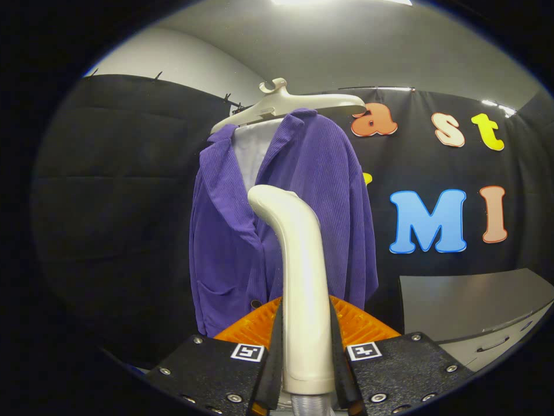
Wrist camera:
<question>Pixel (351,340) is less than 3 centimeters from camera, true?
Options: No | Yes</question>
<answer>No</answer>
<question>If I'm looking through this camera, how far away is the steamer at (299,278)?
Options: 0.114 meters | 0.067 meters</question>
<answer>0.114 meters</answer>
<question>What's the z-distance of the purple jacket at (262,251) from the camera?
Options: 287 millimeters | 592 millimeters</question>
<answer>287 millimeters</answer>
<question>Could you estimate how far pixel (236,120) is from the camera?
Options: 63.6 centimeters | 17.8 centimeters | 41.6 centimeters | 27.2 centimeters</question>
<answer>41.6 centimeters</answer>
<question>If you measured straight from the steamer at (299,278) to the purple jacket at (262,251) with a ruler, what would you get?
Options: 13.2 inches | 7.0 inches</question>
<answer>7.0 inches</answer>
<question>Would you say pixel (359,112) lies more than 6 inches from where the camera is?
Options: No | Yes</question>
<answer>Yes</answer>
